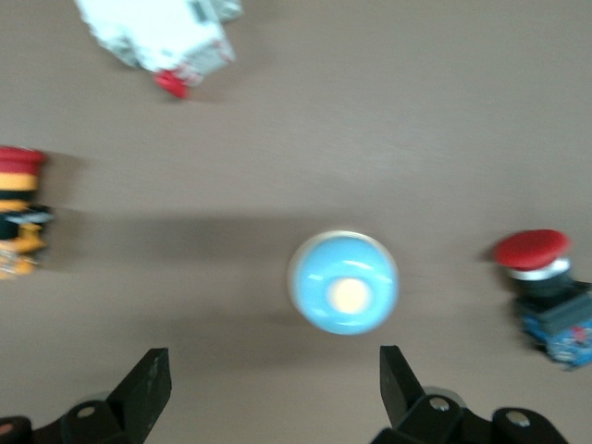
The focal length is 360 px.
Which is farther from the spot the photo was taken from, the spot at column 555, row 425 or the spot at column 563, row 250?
It would be the spot at column 555, row 425.
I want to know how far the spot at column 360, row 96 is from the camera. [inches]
Maybe 8.7 inches.
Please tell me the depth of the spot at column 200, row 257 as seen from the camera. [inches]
Close to 9.1 inches.
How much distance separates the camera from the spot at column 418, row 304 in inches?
Around 9.2 inches.
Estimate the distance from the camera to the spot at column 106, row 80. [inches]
It's roughly 8.7 inches from the lens.
